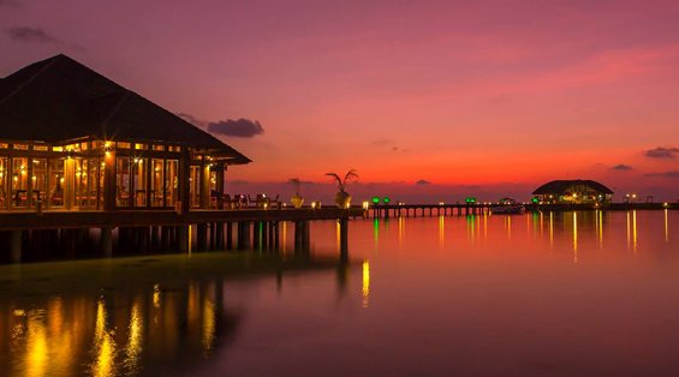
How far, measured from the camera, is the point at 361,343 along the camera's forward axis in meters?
12.7

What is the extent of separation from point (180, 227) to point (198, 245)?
13.5 feet

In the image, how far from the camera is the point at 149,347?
1168 cm

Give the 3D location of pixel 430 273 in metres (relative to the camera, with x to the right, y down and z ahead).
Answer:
(3.95, 3.66, 26.49)

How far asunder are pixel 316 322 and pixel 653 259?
79.5ft

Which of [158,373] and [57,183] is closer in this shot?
[158,373]

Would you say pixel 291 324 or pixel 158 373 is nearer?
pixel 158 373

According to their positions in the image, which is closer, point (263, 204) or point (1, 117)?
point (1, 117)

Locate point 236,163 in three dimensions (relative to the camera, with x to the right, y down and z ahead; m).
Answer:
(-5.70, -1.35, 34.34)

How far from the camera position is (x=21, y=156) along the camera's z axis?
2556 centimetres

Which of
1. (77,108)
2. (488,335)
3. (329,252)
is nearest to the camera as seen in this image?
(488,335)

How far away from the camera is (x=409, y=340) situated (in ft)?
43.1

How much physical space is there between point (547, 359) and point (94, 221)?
1852 centimetres

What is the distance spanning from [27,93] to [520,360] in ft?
82.8

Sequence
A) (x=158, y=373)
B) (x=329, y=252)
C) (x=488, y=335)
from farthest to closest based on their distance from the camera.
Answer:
(x=329, y=252) > (x=488, y=335) > (x=158, y=373)

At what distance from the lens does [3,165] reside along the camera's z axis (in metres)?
28.2

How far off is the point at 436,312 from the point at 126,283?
32.3 feet

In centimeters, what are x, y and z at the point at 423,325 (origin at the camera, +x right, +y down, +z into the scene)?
(204, 333, 1484)

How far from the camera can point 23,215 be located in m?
22.6

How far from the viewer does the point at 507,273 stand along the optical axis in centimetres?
2669

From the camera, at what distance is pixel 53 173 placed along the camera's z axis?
3064 cm

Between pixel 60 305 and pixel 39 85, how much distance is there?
17.1 meters

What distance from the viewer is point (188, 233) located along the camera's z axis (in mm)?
41643
